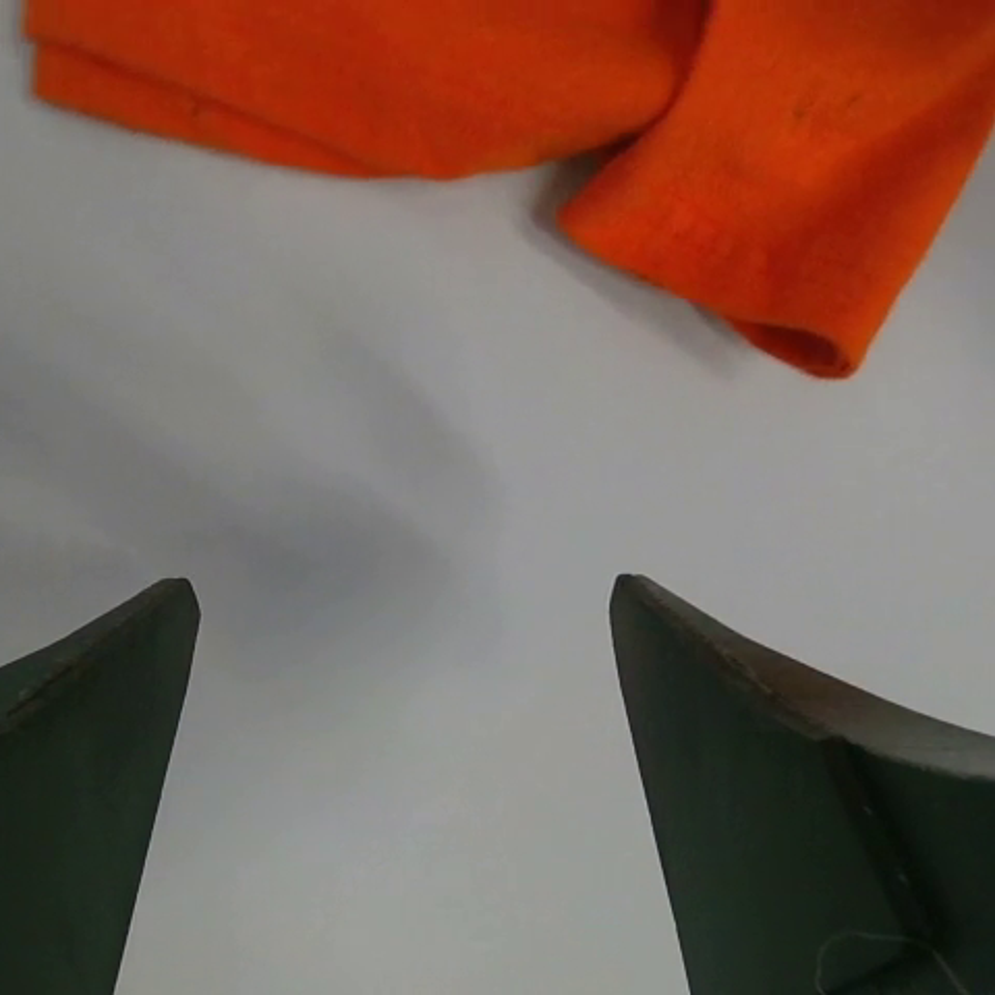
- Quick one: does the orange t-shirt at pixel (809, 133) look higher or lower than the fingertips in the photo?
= higher
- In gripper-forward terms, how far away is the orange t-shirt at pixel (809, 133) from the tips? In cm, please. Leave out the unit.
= 9.6
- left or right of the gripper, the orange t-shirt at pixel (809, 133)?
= right
